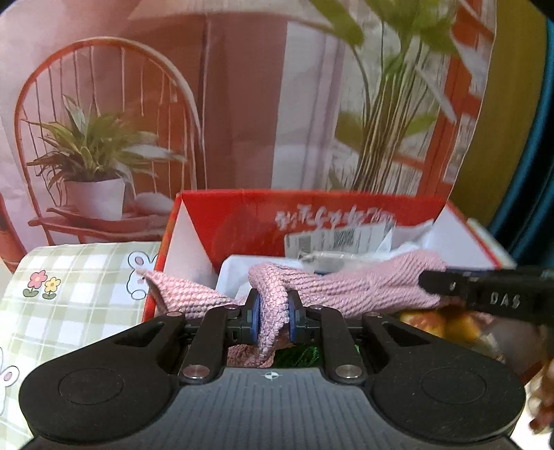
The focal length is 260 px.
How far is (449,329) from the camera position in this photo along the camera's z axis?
6.29 inches

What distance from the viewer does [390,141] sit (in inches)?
15.08

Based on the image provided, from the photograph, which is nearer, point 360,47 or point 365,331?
point 365,331

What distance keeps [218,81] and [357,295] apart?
0.32 metres

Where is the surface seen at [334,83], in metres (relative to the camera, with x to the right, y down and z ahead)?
(0.090, -0.218, 0.323)

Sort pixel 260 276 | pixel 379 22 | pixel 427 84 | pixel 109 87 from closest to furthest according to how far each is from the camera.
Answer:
pixel 260 276 < pixel 379 22 < pixel 109 87 < pixel 427 84

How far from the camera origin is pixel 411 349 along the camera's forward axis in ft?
0.21

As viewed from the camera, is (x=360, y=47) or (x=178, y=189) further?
(x=178, y=189)

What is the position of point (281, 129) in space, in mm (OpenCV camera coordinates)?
(14, -156, 369)

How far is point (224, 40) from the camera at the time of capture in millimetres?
272

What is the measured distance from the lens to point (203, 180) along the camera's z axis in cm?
41.1

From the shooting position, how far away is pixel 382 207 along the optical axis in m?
0.26

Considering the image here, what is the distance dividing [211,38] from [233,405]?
1.241ft

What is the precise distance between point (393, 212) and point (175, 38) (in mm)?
358

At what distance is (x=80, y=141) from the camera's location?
0.33 m

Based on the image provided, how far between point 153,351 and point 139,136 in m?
0.38

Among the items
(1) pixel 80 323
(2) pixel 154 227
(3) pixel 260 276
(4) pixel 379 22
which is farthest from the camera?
(2) pixel 154 227

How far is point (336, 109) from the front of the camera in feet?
1.15

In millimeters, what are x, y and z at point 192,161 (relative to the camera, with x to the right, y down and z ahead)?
(-125, -115, 387)

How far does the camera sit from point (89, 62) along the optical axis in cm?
25.1

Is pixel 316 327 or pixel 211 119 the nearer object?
pixel 316 327

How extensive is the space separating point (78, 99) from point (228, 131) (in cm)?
26.3
